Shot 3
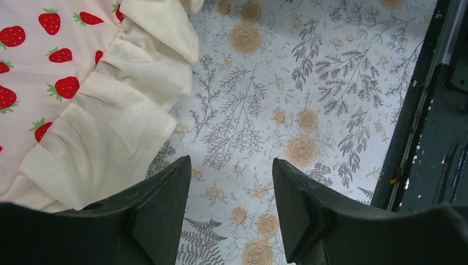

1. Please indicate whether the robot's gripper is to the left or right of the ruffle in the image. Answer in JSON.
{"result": "right"}
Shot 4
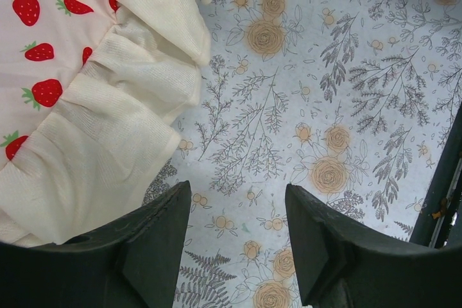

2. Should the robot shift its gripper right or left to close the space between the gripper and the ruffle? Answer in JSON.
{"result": "left"}
